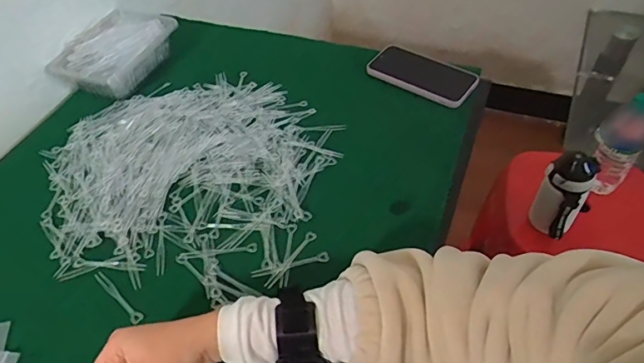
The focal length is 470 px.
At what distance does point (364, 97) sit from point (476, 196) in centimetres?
90.5

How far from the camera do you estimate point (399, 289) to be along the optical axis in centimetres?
40.0

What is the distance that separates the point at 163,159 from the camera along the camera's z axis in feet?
2.050

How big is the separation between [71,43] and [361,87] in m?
0.447

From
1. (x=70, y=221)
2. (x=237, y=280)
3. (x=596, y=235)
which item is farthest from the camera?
(x=596, y=235)

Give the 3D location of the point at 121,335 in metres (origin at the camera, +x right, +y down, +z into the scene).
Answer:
(-0.173, 0.132, 0.408)

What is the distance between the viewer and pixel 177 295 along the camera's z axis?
51.0 cm

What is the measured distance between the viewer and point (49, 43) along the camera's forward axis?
2.331 ft

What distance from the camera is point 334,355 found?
41.2 centimetres

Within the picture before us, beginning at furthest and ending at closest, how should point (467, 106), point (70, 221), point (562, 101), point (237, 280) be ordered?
point (562, 101) > point (467, 106) > point (70, 221) > point (237, 280)

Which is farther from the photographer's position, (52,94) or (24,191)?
(52,94)

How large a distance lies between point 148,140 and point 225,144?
0.112m

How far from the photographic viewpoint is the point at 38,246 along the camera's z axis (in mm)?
561

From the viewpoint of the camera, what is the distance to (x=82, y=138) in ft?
2.200

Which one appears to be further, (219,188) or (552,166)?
(552,166)

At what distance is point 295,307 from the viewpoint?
42.0 centimetres

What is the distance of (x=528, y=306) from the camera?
1.019 feet

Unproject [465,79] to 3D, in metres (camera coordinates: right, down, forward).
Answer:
(0.214, -0.152, 0.706)

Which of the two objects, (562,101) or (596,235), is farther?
(562,101)

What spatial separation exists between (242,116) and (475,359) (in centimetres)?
45.9

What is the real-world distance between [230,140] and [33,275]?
0.279m

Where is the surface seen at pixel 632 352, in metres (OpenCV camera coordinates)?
(0.158, 0.087, 0.240)
